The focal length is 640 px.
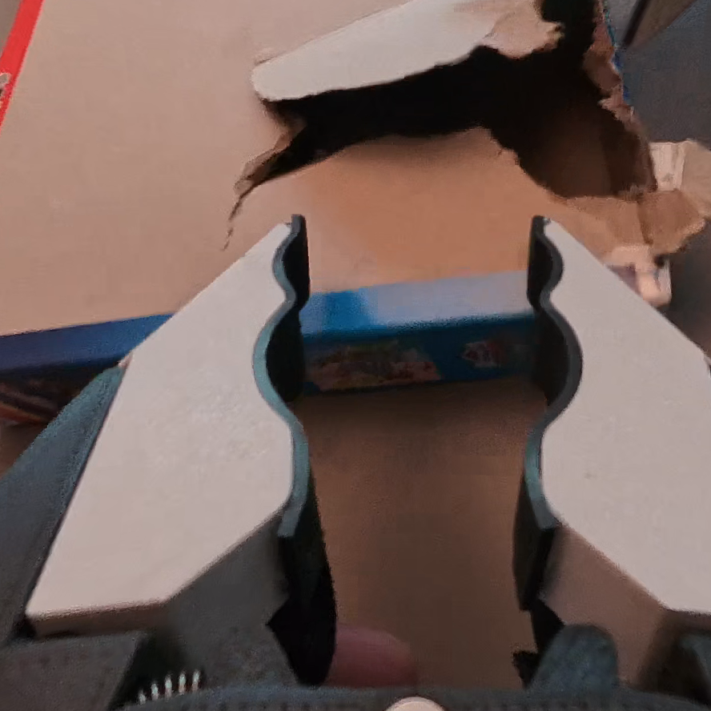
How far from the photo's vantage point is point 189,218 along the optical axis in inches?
7.27

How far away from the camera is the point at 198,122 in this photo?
197 mm

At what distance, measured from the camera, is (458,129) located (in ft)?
0.545

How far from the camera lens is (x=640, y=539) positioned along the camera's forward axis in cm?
6.8

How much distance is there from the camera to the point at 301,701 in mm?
55

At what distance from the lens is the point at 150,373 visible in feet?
0.312
